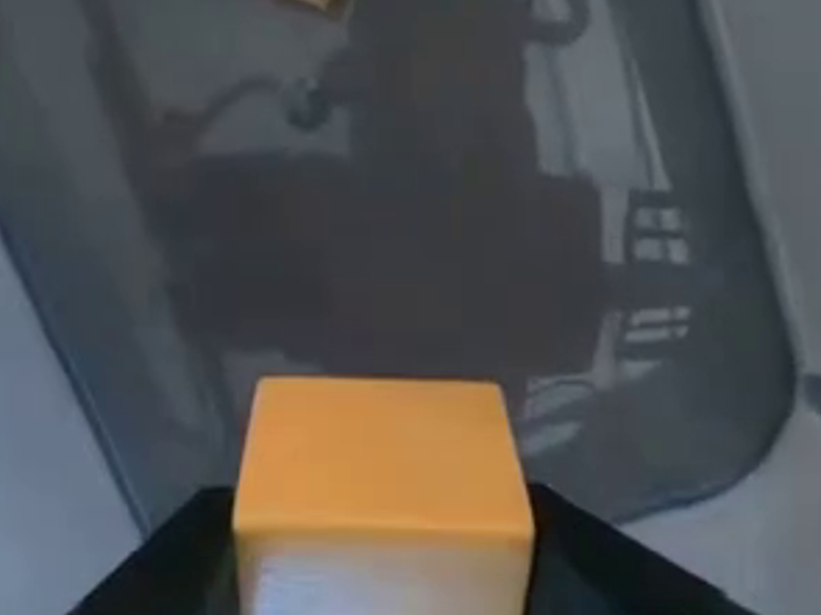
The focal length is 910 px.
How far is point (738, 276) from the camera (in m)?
0.146
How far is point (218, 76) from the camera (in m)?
0.150
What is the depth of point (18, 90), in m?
0.155
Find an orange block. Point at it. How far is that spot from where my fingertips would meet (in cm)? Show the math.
Where the fingertips would meet: at (368, 539), depth ≈ 10.9 cm
Orange block: at (385, 538), depth ≈ 9.1 cm
Ahead = object depth - fingertip depth = 9.1 - 10.9 = -1.8 cm
Right of the fingertips ≈ 0.0 cm
Down from the fingertips ≈ -0.3 cm
Distance = sqrt(ahead^2 + right^2 + down^2) = sqrt((-1.8)^2 + 0.0^2 + (-0.3)^2) = 1.8 cm
